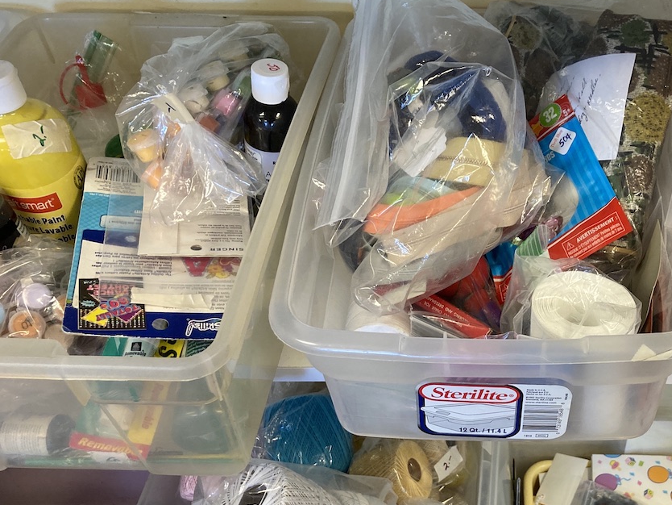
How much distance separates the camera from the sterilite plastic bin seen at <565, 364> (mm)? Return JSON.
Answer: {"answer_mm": 610}
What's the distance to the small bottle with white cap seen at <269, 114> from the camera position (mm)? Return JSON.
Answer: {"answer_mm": 713}
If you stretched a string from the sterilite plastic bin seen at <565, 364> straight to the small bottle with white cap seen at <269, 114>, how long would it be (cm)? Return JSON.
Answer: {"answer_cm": 29}
